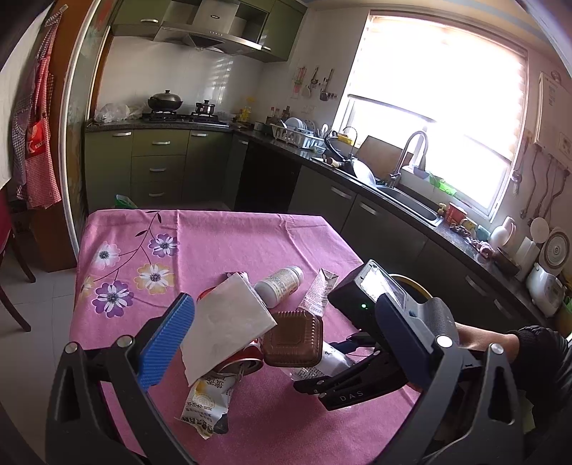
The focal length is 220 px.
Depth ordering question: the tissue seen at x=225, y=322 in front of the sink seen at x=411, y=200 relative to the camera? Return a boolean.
true
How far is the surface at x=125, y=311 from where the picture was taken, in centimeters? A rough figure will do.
24 cm
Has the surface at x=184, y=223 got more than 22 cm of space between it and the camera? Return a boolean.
true
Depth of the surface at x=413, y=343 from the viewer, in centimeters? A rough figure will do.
7 cm
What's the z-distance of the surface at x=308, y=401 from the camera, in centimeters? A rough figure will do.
22 cm
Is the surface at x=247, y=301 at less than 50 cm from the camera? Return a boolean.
true
